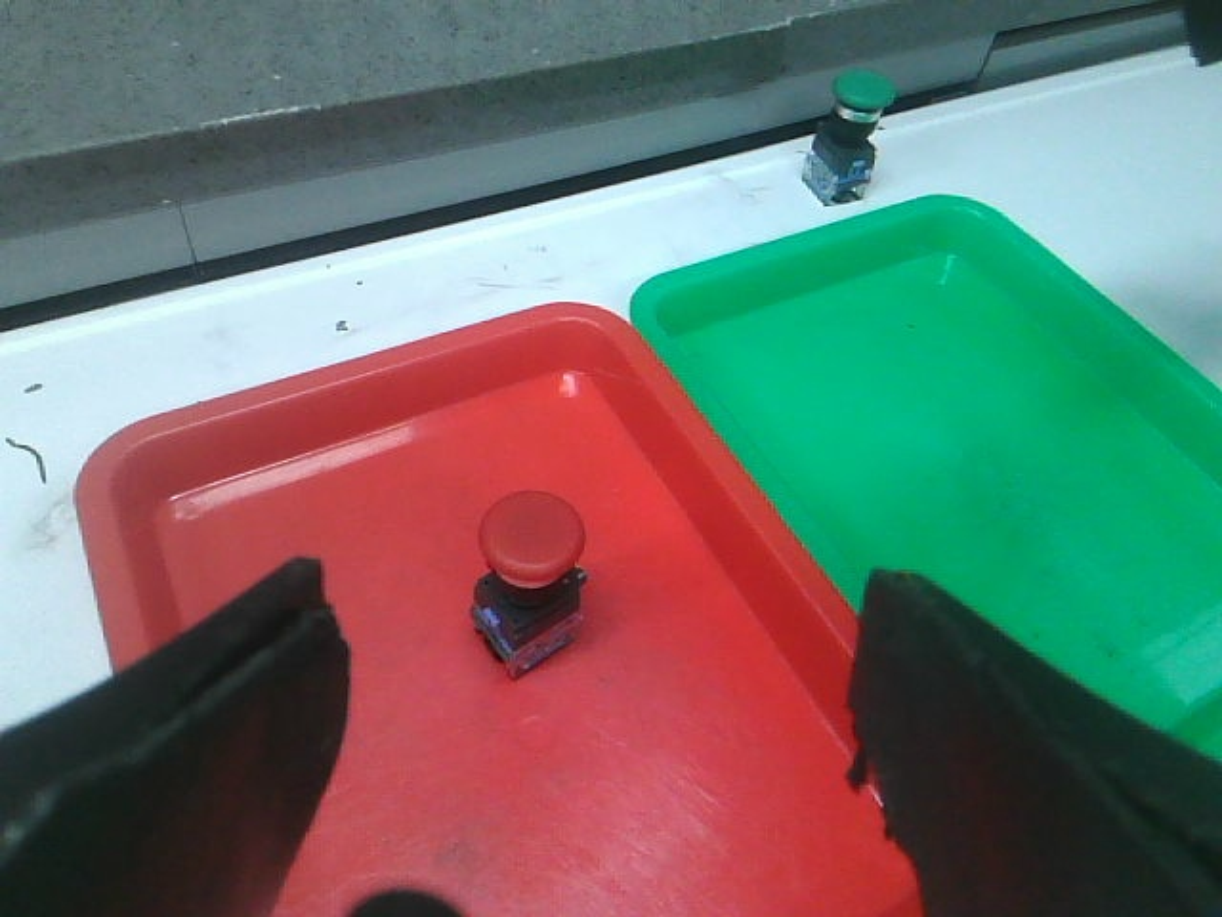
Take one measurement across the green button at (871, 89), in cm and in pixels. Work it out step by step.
Actual span ≈ 3.8 cm
Endpoints: (833, 89), (894, 89)
Span in pixels = 894 − 833 = 61 px
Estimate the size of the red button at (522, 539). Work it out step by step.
Actual span ≈ 3.6 cm
Endpoints: (480, 539), (583, 539)
Span in pixels = 583 − 480 = 103 px
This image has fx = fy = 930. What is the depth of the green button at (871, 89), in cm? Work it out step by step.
Distance from the camera = focal length × actual span ÷ span in pixels = 930 × 3.8 ÷ 61 = 57.9 cm
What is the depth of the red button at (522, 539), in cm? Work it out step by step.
Distance from the camera = focal length × actual span ÷ span in pixels = 930 × 3.6 ÷ 103 = 32.5 cm
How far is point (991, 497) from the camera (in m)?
0.464
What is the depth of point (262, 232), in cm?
51.8
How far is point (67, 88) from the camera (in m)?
0.456
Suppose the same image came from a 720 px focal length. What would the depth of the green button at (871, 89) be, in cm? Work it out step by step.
Distance from the camera = focal length × actual span ÷ span in pixels = 720 × 3.8 ÷ 61 = 44.9 cm
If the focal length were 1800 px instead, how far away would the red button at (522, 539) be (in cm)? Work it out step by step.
Distance from the camera = focal length × actual span ÷ span in pixels = 1800 × 3.6 ÷ 103 = 62.9 cm
